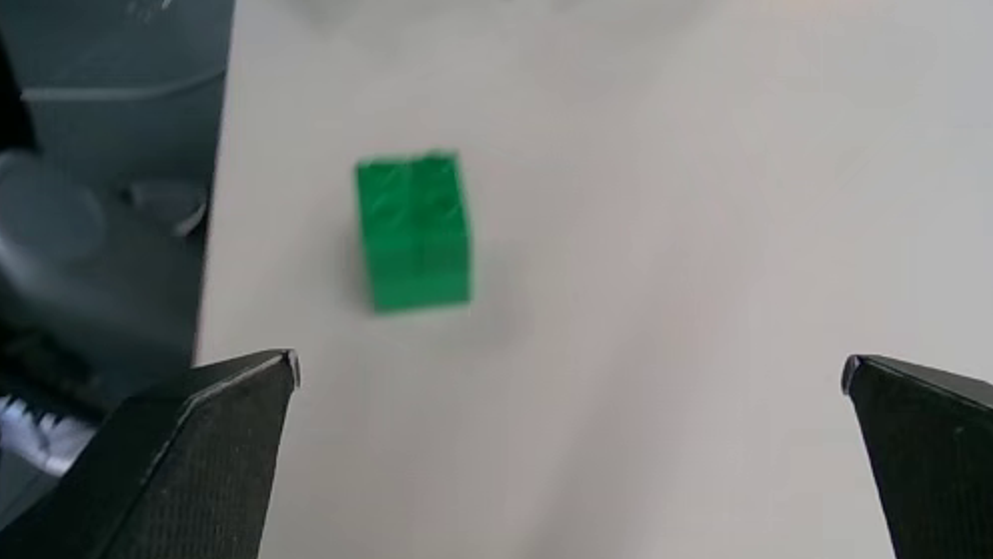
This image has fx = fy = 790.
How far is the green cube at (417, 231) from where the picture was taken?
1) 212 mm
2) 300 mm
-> 1
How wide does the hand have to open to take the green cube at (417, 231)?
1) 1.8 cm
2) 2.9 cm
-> 2
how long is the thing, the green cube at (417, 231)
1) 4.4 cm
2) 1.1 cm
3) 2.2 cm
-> 1
